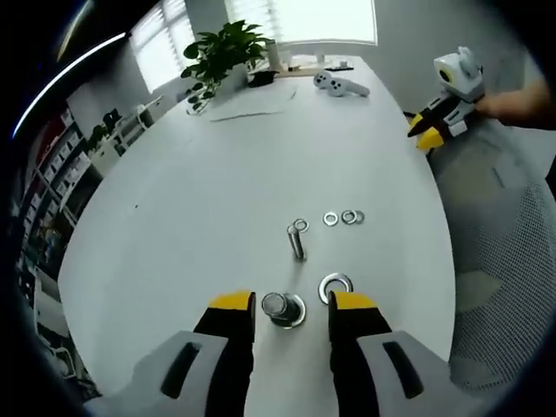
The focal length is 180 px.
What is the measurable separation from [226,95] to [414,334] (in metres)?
0.922

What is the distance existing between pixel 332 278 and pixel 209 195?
22.8 centimetres

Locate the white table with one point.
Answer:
(217, 174)

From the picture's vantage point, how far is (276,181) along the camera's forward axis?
27.7 centimetres

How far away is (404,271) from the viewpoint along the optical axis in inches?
6.60

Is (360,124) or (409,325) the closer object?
(409,325)

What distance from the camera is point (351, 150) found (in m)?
0.294

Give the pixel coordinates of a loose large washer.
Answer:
(335, 287)

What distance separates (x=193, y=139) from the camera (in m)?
0.439

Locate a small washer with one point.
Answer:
(301,225)

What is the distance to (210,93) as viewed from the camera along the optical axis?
54.0cm

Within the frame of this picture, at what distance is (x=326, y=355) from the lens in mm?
134

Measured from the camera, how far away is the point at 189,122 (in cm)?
54.4

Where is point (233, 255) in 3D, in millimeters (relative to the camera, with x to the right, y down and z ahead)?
(-68, 55, 215)

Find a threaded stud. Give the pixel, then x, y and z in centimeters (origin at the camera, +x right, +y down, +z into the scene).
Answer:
(275,305), at (-0.9, 6.6, 11.7)

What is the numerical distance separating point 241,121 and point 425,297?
1.717 ft

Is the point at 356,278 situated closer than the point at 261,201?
Yes

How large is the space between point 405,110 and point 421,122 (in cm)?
223.1

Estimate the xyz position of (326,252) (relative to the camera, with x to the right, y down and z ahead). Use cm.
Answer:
(4.2, 4.6, 20.0)

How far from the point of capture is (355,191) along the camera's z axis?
0.242 metres
